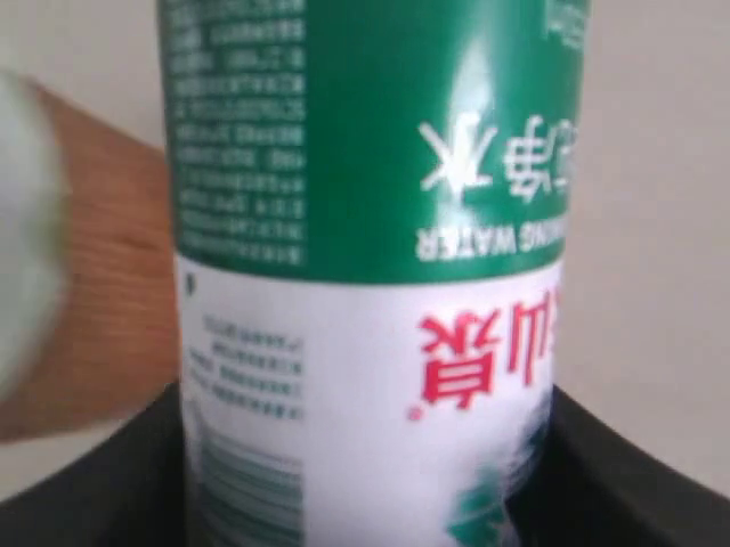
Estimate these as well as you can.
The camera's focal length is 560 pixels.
[request] How much distance separates the camera from the spot at pixel column 418, row 271? (in inches) Roughly is fine. Spell it out.
[reply] three inches
[request] What's the distance to the spot at pixel column 221, row 383 from the camera position? (in inches) Roughly is fine. Spell it out.
[reply] three inches
[request] How far off is the spot at pixel column 295, row 483 from whoever took this picture? (in inches) Roughly is fine. Spell it out.
[reply] three inches
[request] Tell me if the spot at pixel column 400, row 474 is beyond 1 inch from the camera. Yes or no?
[reply] yes
